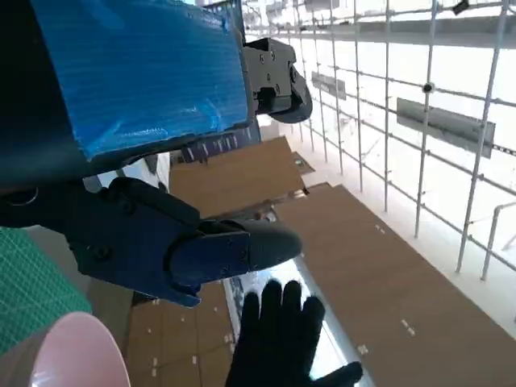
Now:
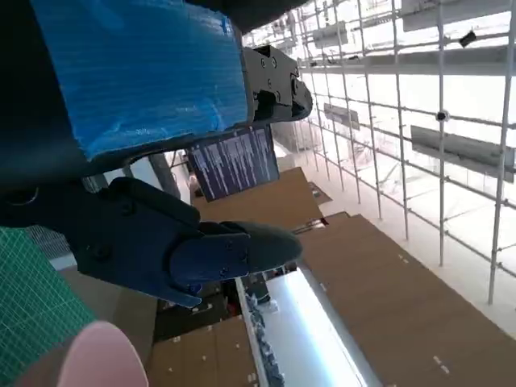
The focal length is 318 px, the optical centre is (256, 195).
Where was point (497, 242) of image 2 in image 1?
[470, 215]
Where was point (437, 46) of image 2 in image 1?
[429, 14]
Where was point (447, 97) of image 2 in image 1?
[435, 69]
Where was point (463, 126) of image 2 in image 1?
[448, 99]
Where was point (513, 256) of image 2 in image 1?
[483, 229]
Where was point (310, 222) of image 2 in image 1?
[293, 192]
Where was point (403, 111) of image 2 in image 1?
[390, 82]
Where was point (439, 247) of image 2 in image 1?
[415, 220]
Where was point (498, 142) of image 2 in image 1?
[480, 117]
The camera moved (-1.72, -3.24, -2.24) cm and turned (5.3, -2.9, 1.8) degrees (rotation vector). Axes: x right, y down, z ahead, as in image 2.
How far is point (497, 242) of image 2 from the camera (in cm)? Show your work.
In image 1: (470, 215)
Lens distortion: small
With the camera's turn undone = (470, 215) rotated by (-5.3, 2.9, -1.8) degrees = (497, 239)
Shift in y = 239 - 242 = -3 px, too small to triangulate
Depth by eye: about 269.0 cm
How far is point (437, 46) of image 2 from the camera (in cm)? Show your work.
In image 1: (429, 14)
Lens distortion: small
With the camera's turn undone = (429, 14) rotated by (-5.3, 2.9, -1.8) degrees = (436, 41)
Shift in y = 41 - 46 = -5 px, too small to triangulate
Depth by eye: about 269.1 cm
